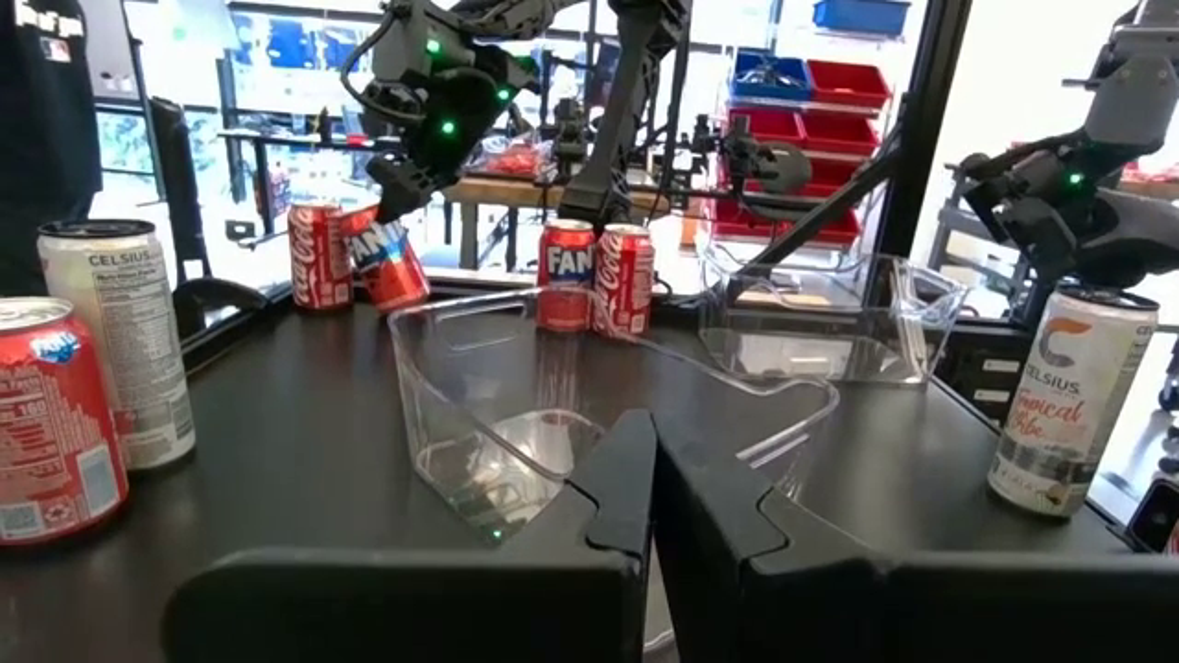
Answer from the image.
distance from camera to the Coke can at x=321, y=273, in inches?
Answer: approx. 27.3 inches
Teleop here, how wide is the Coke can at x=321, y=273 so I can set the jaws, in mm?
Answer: approx. 61 millimeters
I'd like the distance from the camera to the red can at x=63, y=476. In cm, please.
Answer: approx. 31.0 centimeters
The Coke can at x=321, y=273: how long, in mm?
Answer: approx. 124 millimeters
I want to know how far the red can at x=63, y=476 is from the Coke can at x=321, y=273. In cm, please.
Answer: approx. 41.1 centimeters
